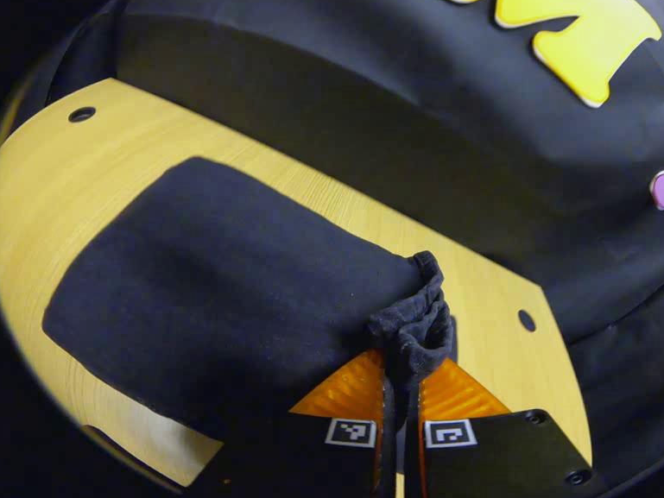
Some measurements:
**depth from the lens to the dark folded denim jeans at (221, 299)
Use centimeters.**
About 16.3 centimeters from the camera.

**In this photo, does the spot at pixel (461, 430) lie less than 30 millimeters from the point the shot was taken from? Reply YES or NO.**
NO

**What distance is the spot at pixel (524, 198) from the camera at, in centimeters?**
Looks like 34.5 centimeters.

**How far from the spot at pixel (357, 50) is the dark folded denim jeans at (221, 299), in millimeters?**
roughly 325 millimeters

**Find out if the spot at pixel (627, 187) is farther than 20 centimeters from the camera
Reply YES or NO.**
YES

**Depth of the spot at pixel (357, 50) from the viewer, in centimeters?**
The spot at pixel (357, 50) sits about 25.1 centimeters away.

